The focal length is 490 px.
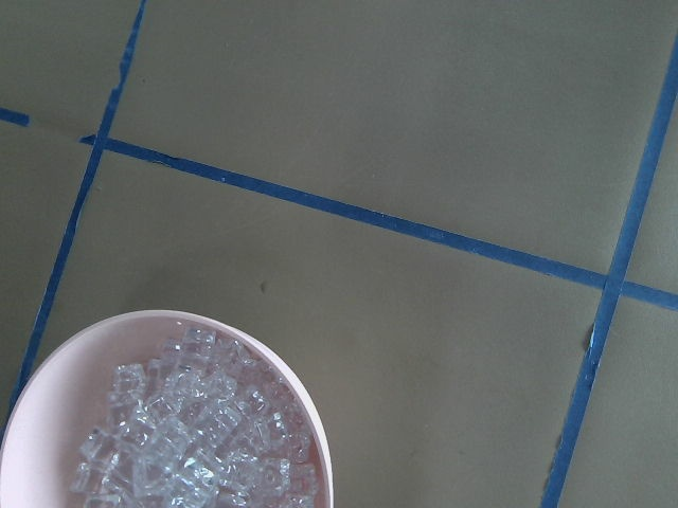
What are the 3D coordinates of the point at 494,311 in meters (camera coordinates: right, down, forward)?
(0.107, 0.041, 0.342)

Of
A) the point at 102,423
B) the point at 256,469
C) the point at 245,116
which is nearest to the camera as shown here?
the point at 256,469

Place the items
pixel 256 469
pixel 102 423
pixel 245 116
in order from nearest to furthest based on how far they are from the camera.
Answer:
pixel 256 469 → pixel 102 423 → pixel 245 116

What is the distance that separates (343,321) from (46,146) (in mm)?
292

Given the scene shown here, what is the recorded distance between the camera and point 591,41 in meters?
0.34

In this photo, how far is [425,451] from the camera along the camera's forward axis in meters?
0.34

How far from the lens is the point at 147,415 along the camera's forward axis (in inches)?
13.08

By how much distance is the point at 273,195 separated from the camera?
14.76 inches

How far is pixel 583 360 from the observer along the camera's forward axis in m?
0.33

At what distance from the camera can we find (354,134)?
1.208 ft

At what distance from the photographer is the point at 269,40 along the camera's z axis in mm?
385

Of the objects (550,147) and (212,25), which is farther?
(212,25)

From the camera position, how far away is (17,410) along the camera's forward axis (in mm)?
290

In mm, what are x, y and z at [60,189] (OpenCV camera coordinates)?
(-232, -52, 407)

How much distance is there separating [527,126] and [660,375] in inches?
7.46

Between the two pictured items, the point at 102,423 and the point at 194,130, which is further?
the point at 194,130

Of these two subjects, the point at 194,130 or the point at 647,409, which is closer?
the point at 647,409

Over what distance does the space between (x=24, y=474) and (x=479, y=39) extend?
0.42 metres

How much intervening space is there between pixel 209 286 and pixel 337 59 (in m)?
0.20

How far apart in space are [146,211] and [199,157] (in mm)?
61

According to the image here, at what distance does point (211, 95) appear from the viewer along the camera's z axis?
1.279 ft

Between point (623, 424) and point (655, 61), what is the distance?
0.25 m

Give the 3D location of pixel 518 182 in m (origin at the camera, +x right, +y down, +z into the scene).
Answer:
(0.126, -0.049, 0.345)
